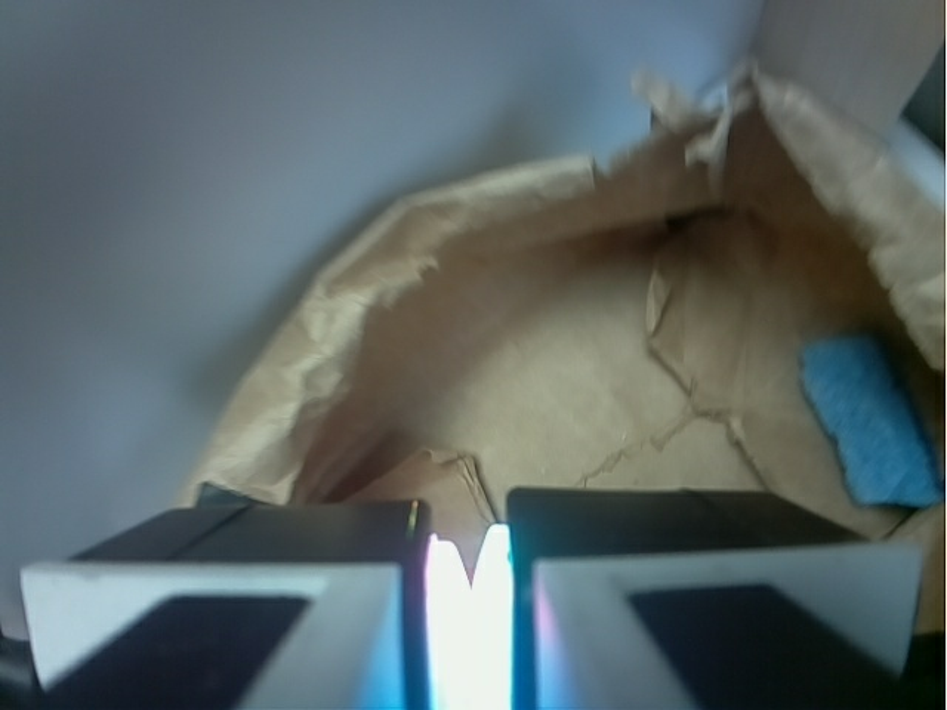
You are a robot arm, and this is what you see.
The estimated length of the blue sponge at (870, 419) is 7.3 cm.
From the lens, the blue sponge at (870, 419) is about 18.6 cm away.
